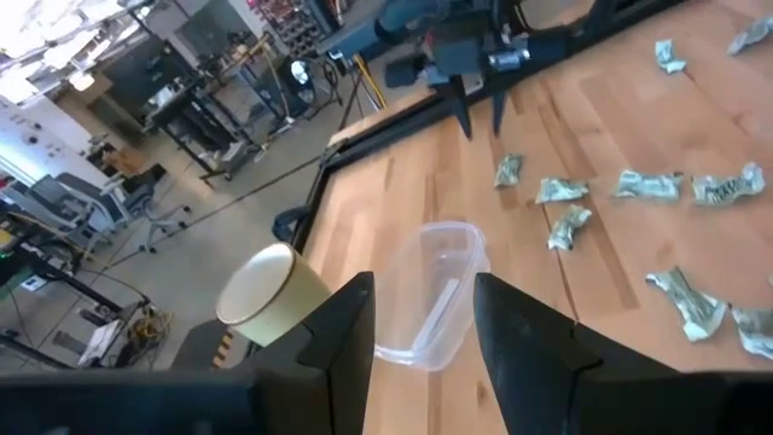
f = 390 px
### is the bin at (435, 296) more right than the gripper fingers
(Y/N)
Y.

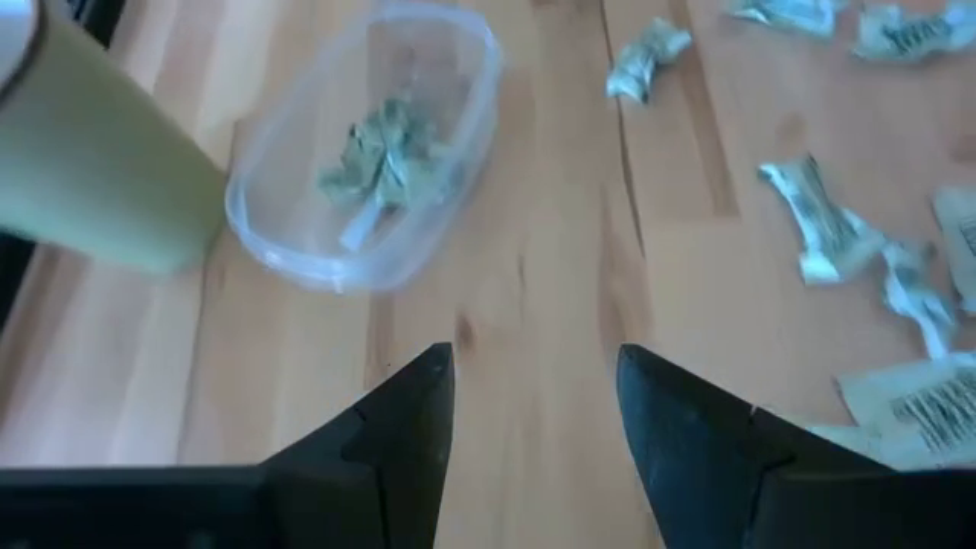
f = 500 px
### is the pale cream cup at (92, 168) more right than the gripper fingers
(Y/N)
N.

